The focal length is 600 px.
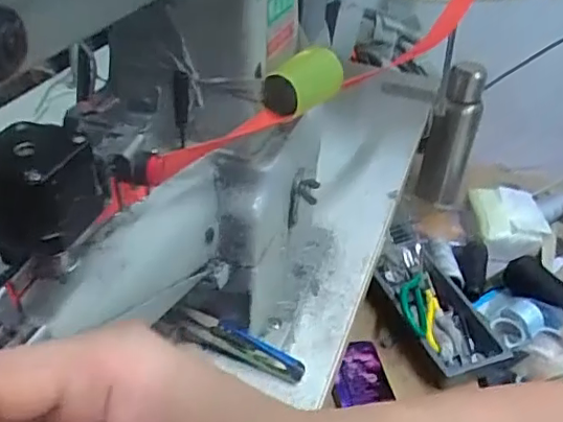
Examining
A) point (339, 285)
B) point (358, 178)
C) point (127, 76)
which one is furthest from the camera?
point (358, 178)

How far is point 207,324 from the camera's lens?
1.665ft

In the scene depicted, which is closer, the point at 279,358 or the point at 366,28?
the point at 279,358

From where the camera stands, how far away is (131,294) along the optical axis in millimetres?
369

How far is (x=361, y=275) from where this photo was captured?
619 millimetres

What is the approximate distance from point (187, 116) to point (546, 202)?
0.886 meters

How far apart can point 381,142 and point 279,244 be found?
355 mm

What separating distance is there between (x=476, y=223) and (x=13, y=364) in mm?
980

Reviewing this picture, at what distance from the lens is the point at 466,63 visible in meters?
1.053

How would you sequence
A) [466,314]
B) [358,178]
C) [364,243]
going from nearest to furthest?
[364,243]
[358,178]
[466,314]

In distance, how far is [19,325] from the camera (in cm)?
30.4

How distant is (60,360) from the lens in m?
0.174

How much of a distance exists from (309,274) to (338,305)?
4.4 cm

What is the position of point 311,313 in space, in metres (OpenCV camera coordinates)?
(0.028, 0.097, 0.566)

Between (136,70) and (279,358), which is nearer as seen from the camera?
(136,70)

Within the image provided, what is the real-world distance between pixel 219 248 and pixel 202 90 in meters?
0.119

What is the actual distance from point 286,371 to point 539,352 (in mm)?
448

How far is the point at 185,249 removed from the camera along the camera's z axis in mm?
420

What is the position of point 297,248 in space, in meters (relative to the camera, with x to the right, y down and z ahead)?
(0.017, 0.039, 0.622)

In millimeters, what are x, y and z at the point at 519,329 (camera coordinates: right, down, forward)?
(335, 167, 845)

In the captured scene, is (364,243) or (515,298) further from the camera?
(515,298)

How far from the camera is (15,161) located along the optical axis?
253 mm

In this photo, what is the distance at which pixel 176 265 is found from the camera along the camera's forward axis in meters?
0.409
